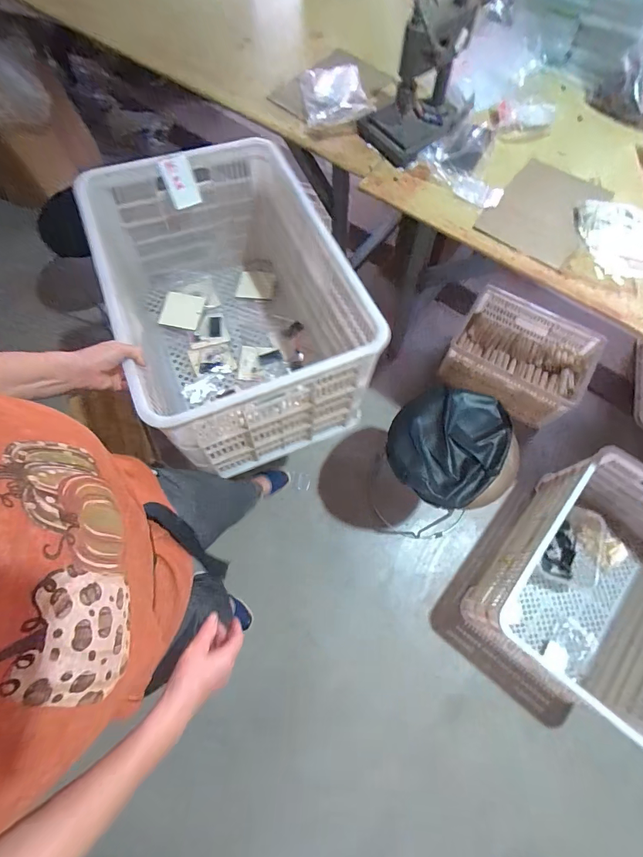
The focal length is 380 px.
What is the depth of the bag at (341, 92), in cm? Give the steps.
Endpoints: (304, 111), (372, 100)
Real span: about 16.9 cm
Span in pixels = sqrt((372 - 304)^2 + (111 - 100)^2) = 69 px
Distance from the camera = focal length * real span / span in pixels = 380 * 16.9 / 69 = 93.1 cm
